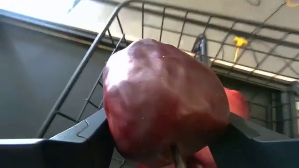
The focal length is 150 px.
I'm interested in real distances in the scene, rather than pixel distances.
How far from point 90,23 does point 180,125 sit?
14.21 inches

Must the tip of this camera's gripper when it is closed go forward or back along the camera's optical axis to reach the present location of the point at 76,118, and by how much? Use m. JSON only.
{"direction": "forward", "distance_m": 0.145}

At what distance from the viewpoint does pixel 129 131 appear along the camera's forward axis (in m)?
0.06

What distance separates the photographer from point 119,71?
7.1 cm

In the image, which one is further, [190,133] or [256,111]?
[256,111]

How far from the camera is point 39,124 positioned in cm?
25.2

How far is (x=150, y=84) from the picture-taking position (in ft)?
0.20

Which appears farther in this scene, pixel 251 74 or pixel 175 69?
pixel 251 74

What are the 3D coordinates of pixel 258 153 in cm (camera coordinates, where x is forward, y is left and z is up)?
(5.6, -4.1, -2.6)

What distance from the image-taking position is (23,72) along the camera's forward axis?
0.30 m

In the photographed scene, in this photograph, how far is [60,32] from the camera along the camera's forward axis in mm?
336

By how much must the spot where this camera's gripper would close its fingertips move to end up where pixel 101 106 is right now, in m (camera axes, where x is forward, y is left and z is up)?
(0.155, 0.093, -0.022)

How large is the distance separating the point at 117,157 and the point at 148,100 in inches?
7.95

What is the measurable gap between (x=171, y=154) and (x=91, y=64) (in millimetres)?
273

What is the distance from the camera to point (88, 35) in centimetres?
31.7

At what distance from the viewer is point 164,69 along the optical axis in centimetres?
6.5

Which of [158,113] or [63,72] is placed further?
[63,72]

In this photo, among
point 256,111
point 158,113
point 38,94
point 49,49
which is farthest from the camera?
point 49,49

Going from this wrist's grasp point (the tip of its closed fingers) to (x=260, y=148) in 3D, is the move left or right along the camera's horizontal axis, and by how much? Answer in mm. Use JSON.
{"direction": "right", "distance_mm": 31}

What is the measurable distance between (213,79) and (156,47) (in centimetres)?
3.2

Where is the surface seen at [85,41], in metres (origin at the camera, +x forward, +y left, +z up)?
(0.327, 0.136, 0.088)

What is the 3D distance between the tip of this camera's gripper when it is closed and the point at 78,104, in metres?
0.21

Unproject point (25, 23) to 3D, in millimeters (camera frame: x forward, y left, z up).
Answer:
(350, 287, 139)

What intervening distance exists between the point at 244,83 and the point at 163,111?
260 mm

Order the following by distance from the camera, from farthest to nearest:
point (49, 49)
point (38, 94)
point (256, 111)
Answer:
1. point (49, 49)
2. point (38, 94)
3. point (256, 111)

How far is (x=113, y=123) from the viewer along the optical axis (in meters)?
0.07
